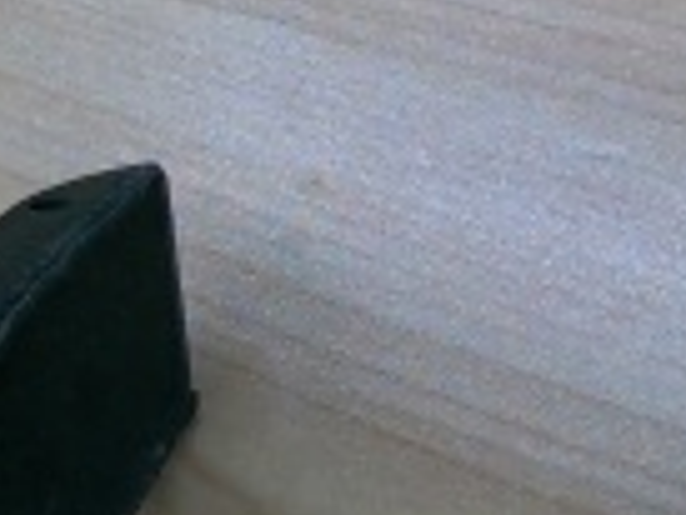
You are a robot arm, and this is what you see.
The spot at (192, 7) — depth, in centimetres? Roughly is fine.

12 centimetres.

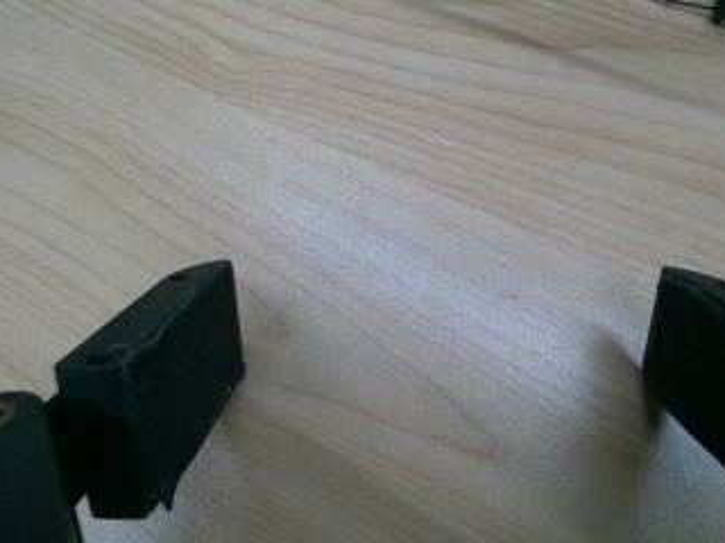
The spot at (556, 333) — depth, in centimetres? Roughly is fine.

10 centimetres.

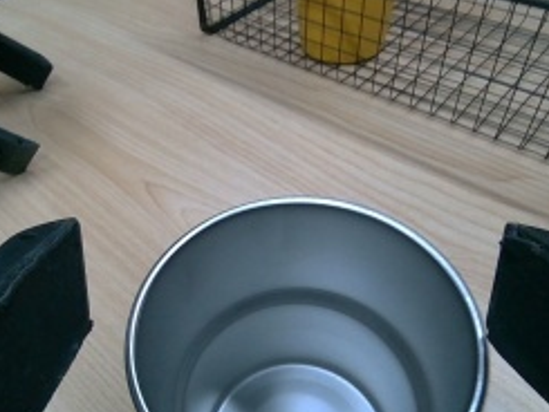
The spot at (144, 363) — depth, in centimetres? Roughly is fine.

12 centimetres.

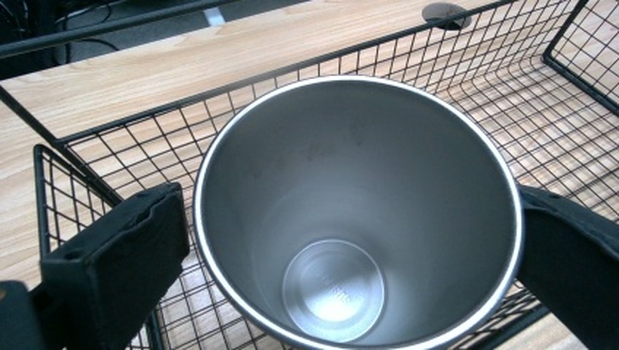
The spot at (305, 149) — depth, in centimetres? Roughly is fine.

12 centimetres.

